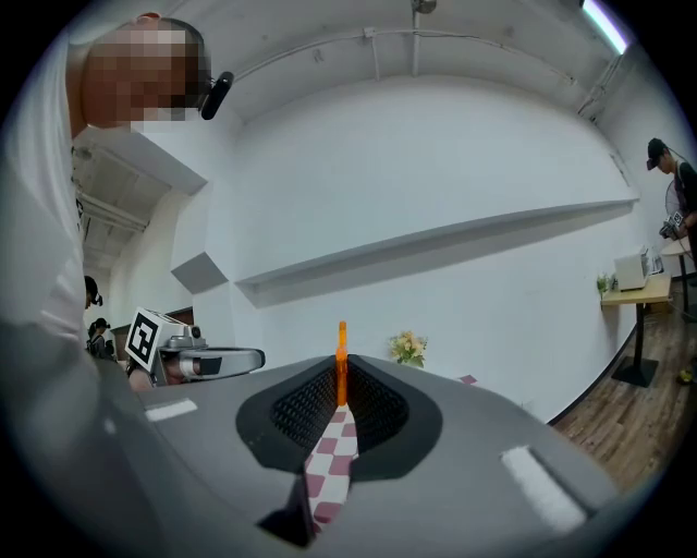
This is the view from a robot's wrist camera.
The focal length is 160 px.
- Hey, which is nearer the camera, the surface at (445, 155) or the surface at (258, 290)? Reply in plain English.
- That would be the surface at (445, 155).
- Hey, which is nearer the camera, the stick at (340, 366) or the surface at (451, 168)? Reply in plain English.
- That would be the stick at (340, 366).
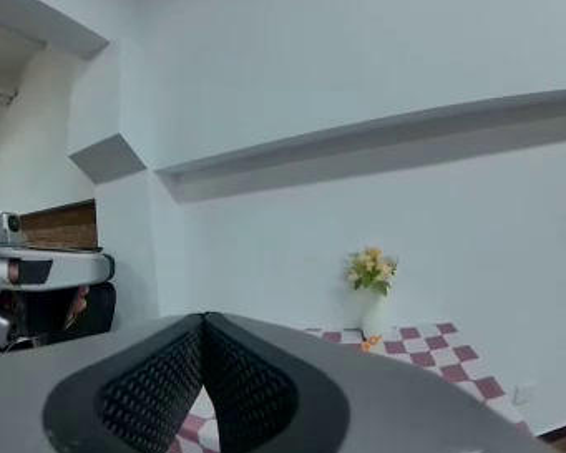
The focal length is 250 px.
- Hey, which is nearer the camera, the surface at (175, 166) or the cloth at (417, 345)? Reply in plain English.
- That would be the cloth at (417, 345).
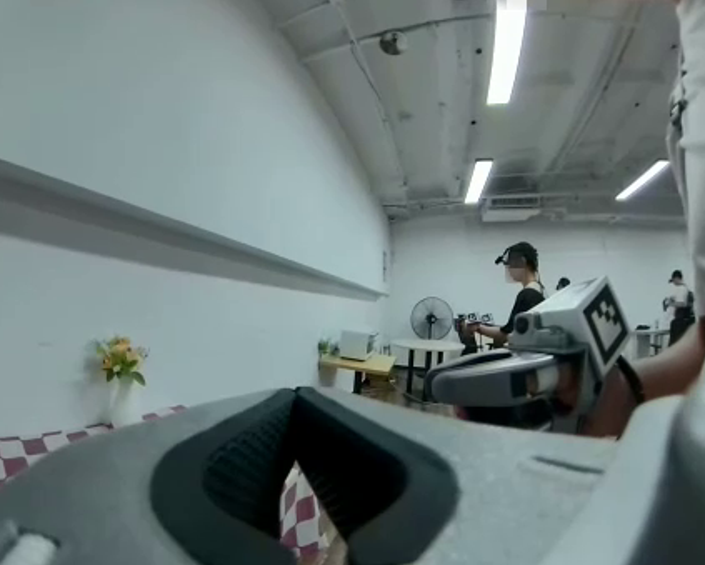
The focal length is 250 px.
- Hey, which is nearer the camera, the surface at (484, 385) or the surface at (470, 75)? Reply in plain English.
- That would be the surface at (484, 385).
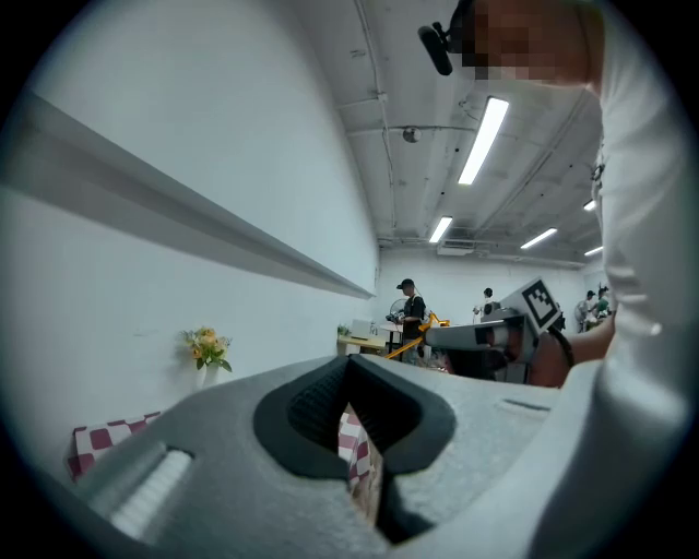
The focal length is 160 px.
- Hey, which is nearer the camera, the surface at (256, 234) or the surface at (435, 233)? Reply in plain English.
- That would be the surface at (256, 234).
